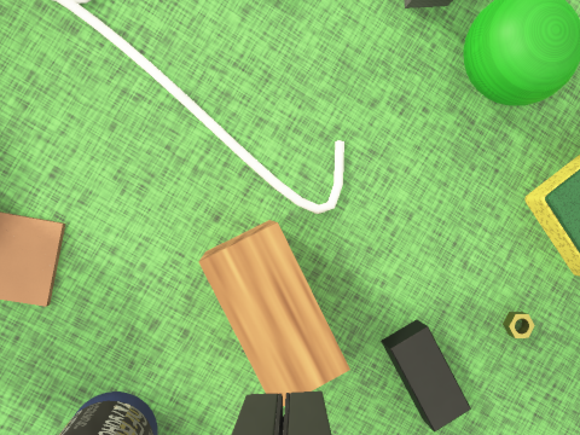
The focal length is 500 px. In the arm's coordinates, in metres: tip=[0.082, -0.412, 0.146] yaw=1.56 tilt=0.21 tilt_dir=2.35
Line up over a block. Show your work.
Block: pixel (273, 311)
Where the gripper would land: (264, 328)
Gap right in the image ≈ 0.005 m
Gap up in the image ≈ 0.009 m
Image right, in the arm's axes = (cos(yaw), sin(yaw)) = (cos(1.56), sin(1.56)) = (0.011, 1.000)
Image up, in the arm's axes = (-sin(yaw), cos(yaw)) = (-1.000, 0.011)
Move = gap right × image right + gap up × image up = 0.005 × (0.011, 1.000) + 0.009 × (-1.000, 0.011) = (-0.009, 0.005) m
Target = tip + move = (0.082, -0.412) + (-0.009, 0.005) = (0.073, -0.407) m
Distance to move = √((-0.009)² + 0.005²) = 0.010 m
Lined up before the move (within 0.02 m)? 0.010 < 0.02, so yes
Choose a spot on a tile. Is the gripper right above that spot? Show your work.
Tile: pixel (10, 257)
Where the gripper would land: (264, 328)
Gap right in the image ≈ -0.141 m
Gap up in the image ≈ 0.040 m
Image right, in the arm's axes = (cos(yaw), sin(yaw)) = (cos(1.56), sin(1.56)) = (0.011, 1.000)
Image up, in the arm's axes = (-sin(yaw), cos(yaw)) = (-1.000, 0.011)
Move = gap right × image right + gap up × image up = -0.141 × (0.011, 1.000) + 0.040 × (-1.000, 0.011) = (-0.042, -0.141) m
Target = tip + move = (0.082, -0.412) + (-0.042, -0.141) = (0.040, -0.553) m
Distance to move = √((-0.042)² + (-0.141)²) = 0.147 m
Lined up (within 0.02 m)? 0.147 ≥ 0.02, so no
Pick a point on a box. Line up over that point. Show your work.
Box: pixel (425, 375)
Where the gripper would land: (264, 328)
Gap right in the image ≈ 0.101 m
Gap up in the image ≈ -0.047 m
Image right, in the arm's axes = (cos(yaw), sin(yaw)) = (cos(1.56), sin(1.56)) = (0.011, 1.000)
Image up, in the arm's axes = (-sin(yaw), cos(yaw)) = (-1.000, 0.011)
Move = gap right × image right + gap up × image up = 0.101 × (0.011, 1.000) + (-0.047) × (-1.000, 0.011) = (0.048, 0.100) m
Target = tip + move = (0.082, -0.412) + (0.048, 0.100) = (0.130, -0.312) m
Distance to move = √(0.048² + 0.100²) = 0.111 m
Lined up before the move (within 0.02 m)? 0.111 ≥ 0.02, so no
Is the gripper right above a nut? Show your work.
Nut: pixel (525, 326)
Where the gripper would land: (264, 328)
Gap right in the image ≈ 0.178 m
Gap up in the image ≈ -0.027 m
Image right, in the arm's axes = (cos(yaw), sin(yaw)) = (cos(1.56), sin(1.56)) = (0.011, 1.000)
Image up, in the arm's axes = (-sin(yaw), cos(yaw)) = (-1.000, 0.011)
Move = gap right × image right + gap up × image up = 0.178 × (0.011, 1.000) + (-0.027) × (-1.000, 0.011) = (0.029, 0.178) m
Target = tip + move = (0.082, -0.412) + (0.029, 0.178) = (0.111, -0.234) m
Distance to move = √(0.029² + 0.178²) = 0.180 m
Lined up (within 0.02 m)? 0.180 ≥ 0.02, so no
